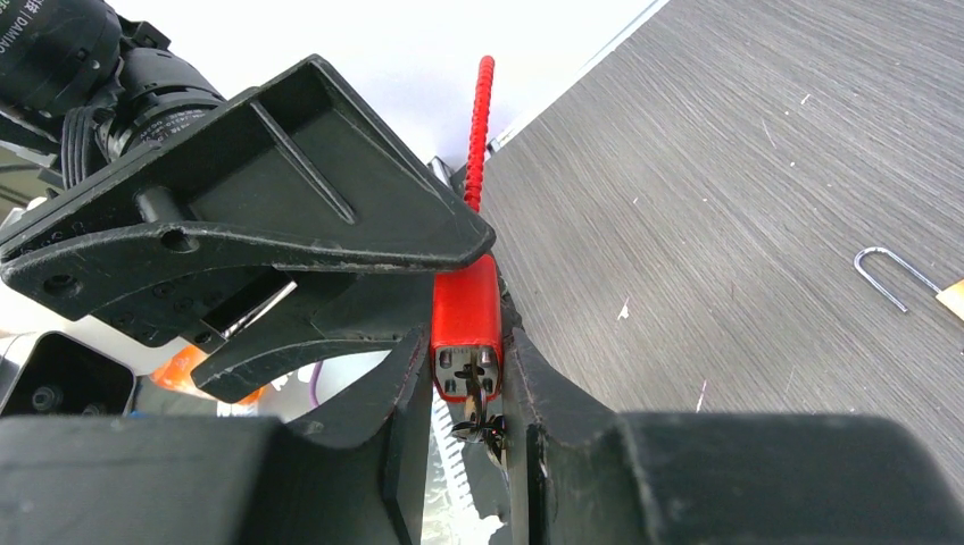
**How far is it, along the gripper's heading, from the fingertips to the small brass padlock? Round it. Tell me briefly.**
Approximately 0.11 meters.

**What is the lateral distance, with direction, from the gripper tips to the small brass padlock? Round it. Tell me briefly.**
0.30 meters to the right, approximately.

